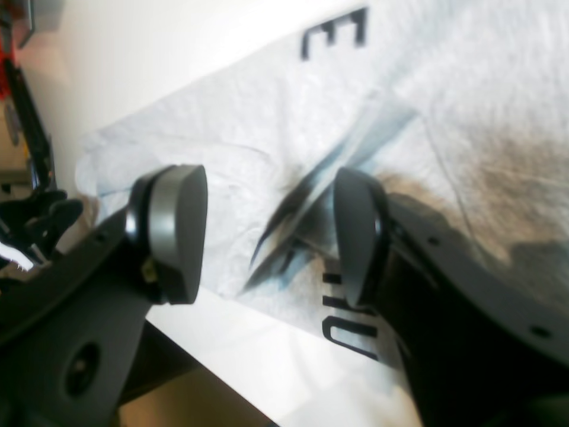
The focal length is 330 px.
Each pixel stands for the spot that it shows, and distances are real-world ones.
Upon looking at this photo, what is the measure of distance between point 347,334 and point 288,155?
0.115 metres

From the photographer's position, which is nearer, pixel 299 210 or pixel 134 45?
pixel 299 210

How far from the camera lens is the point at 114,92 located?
39.9cm

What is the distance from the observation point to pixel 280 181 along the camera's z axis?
0.687ft

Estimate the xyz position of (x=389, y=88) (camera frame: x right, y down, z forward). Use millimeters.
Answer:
(50, -60, 159)

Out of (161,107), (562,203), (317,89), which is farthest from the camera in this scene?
(161,107)

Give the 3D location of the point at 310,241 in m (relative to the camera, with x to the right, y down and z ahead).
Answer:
(0.016, 0.017, 0.205)

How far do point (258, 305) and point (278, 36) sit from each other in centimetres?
19.0

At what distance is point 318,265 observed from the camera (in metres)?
0.206

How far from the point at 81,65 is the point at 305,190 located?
1.553 feet

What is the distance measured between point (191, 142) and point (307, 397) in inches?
8.81

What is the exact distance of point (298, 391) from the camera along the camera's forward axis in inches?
9.17

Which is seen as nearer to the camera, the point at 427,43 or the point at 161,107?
the point at 427,43

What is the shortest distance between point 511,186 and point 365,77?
3.23 inches

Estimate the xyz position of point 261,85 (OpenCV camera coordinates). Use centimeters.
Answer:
(-1.6, -8.5, 21.6)

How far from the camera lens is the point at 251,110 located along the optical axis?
8.95 inches

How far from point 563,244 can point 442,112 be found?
0.069 metres

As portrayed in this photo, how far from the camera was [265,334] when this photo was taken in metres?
0.253

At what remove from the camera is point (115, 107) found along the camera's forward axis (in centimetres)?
40.3

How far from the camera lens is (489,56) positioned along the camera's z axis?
0.131m

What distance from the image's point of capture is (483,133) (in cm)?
13.7

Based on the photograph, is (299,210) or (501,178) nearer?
(501,178)

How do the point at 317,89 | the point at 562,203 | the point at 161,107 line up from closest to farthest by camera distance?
the point at 562,203 → the point at 317,89 → the point at 161,107
